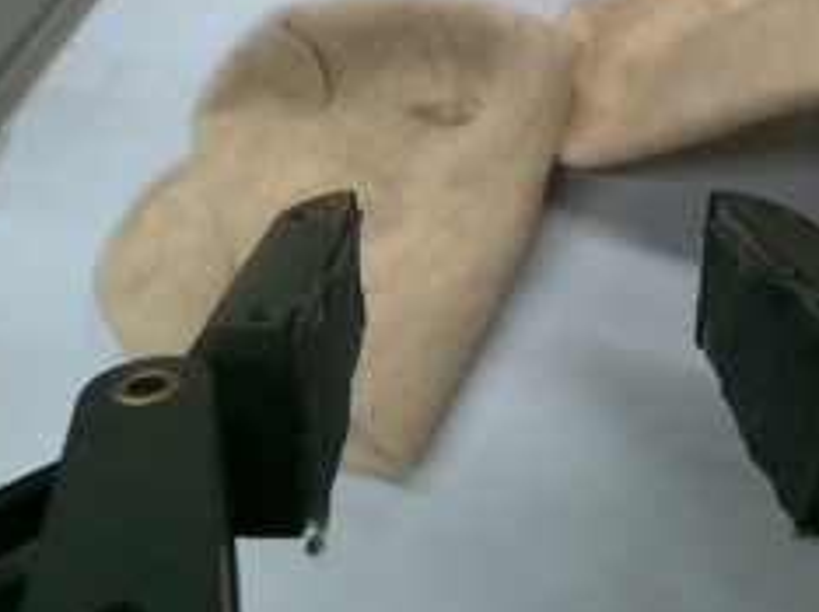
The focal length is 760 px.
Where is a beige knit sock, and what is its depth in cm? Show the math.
Pixel: (386, 96)
Edge pixels: (196, 111), (510, 275)
Span in pixels = sqrt((510 - 196)**2 + (275 - 111)**2) = 354 px
Actual span ~ 7.1 cm
Distance from the camera = focal length * actual span / span in pixels = 760 * 7.1 / 354 = 15.2 cm
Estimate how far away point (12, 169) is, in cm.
21.6
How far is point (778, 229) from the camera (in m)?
0.086
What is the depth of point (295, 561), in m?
0.129
